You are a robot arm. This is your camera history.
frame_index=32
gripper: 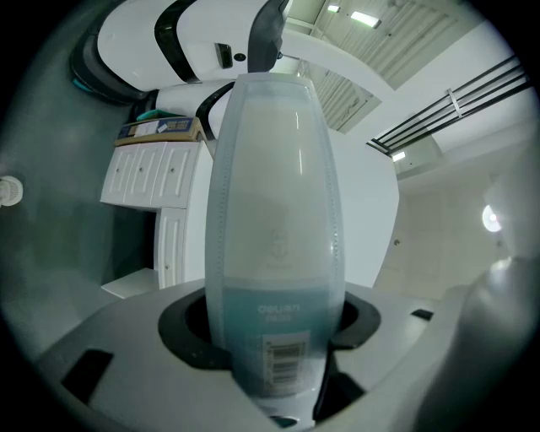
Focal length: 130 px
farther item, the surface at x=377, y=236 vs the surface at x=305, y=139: The surface at x=377, y=236
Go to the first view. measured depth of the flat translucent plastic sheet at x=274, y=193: 7.3 centimetres
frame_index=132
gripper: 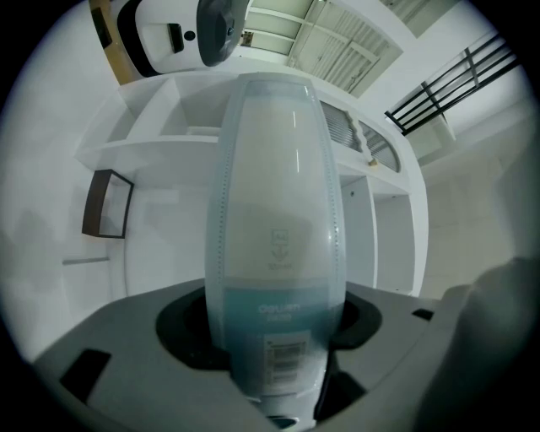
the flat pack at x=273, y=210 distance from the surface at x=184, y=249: 41.8 centimetres
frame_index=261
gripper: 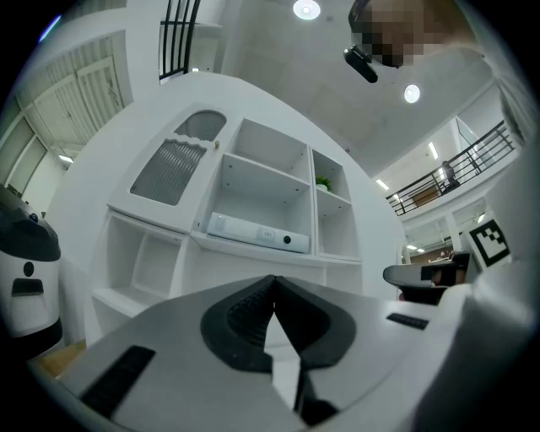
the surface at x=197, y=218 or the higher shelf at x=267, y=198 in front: The surface at x=197, y=218
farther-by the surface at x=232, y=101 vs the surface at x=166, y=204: 69.8 centimetres
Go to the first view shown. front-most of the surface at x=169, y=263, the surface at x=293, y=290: The surface at x=293, y=290
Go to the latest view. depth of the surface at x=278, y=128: 106.4 centimetres
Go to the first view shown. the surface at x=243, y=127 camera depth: 7.9 centimetres
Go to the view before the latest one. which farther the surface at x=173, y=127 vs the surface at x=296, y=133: The surface at x=173, y=127
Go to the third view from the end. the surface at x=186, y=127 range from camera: 58.8 centimetres
